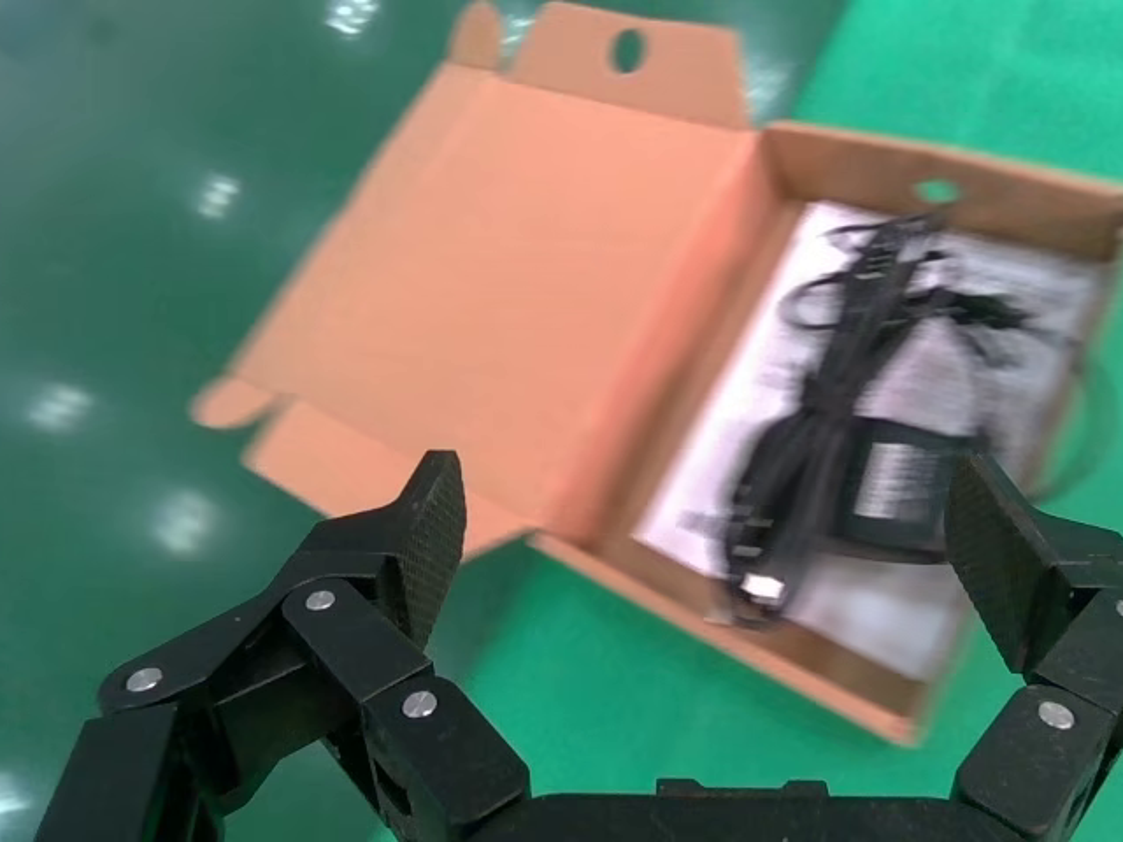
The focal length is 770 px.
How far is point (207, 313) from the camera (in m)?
0.551
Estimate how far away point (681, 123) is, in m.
0.383
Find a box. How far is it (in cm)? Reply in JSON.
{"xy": [515, 306], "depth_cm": 37.9}
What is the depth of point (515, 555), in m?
0.416
